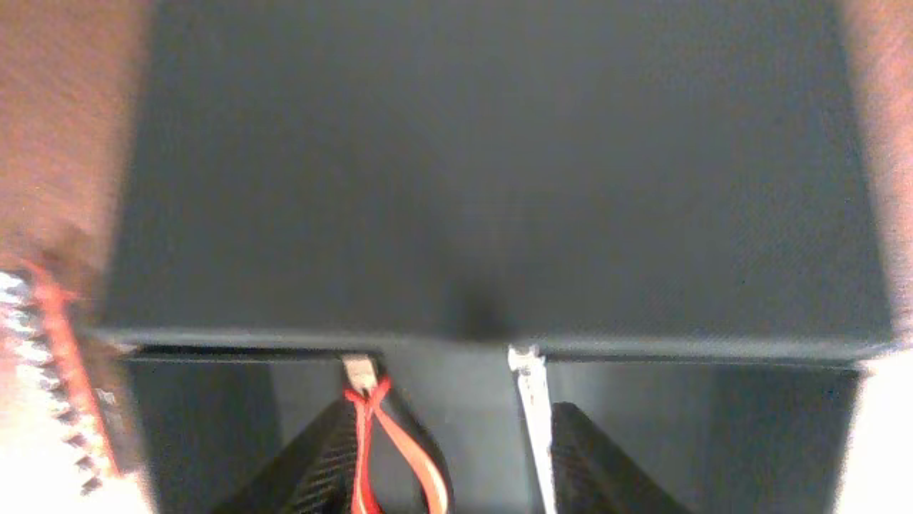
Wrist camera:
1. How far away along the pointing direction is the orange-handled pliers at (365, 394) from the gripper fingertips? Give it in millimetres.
92 mm.
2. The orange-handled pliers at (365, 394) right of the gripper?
No.
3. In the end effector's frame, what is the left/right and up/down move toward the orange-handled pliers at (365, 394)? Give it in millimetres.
Left: 40 mm, then down: 73 mm.
